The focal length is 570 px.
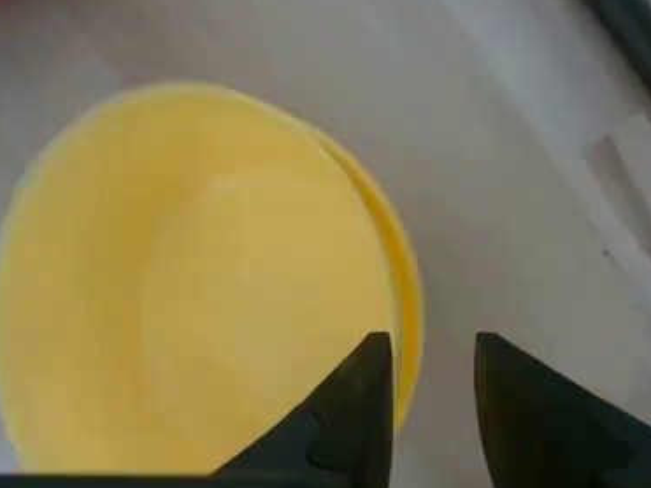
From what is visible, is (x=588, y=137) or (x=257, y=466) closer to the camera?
(x=257, y=466)

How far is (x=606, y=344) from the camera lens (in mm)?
178

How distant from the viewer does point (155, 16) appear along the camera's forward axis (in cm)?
20.3

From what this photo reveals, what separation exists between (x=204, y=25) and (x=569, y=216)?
138 millimetres

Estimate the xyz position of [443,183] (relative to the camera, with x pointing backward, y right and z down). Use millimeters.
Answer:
(-186, 39, -20)

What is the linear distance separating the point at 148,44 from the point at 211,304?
0.308ft

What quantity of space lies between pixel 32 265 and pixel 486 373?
0.132 m

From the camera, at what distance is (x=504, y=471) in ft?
0.278

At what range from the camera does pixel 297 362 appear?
17.9 cm

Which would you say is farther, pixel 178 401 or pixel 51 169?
pixel 178 401

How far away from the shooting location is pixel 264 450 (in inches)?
2.55

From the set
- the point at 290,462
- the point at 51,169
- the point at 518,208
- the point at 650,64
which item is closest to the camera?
the point at 290,462

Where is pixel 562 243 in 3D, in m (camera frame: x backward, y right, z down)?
(-0.179, 0.077, 0.000)

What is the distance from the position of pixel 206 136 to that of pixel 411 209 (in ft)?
0.229

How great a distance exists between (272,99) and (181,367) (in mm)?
94

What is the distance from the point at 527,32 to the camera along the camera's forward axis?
0.312 meters

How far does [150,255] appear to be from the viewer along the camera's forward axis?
0.183 metres

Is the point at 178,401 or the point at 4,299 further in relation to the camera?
the point at 178,401

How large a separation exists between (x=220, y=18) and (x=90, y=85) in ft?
0.175

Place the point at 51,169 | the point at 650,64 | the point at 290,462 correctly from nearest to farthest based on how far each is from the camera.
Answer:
1. the point at 290,462
2. the point at 51,169
3. the point at 650,64

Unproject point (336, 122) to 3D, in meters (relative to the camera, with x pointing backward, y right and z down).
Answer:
(-0.192, 0.004, -0.041)

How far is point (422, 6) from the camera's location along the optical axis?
18.3 cm

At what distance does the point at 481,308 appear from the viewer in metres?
0.186
